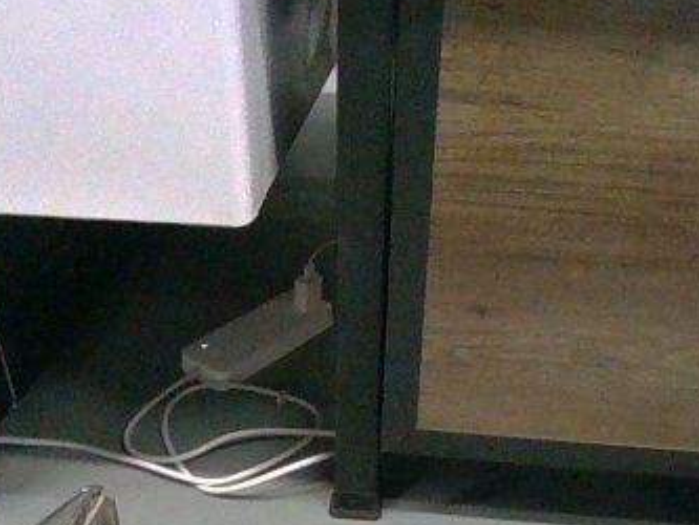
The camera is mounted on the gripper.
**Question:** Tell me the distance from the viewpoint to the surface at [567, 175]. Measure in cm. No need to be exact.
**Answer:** Depth: 62 cm.

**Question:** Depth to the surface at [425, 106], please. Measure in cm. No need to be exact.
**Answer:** It's roughly 61 cm from the lens.

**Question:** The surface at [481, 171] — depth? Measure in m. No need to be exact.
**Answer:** It's about 0.63 m away.

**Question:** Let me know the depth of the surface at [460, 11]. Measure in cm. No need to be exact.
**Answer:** About 58 cm from the camera.

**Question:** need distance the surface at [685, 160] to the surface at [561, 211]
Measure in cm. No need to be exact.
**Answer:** Straight line: 9 cm.

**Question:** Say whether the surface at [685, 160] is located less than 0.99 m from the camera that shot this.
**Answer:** yes

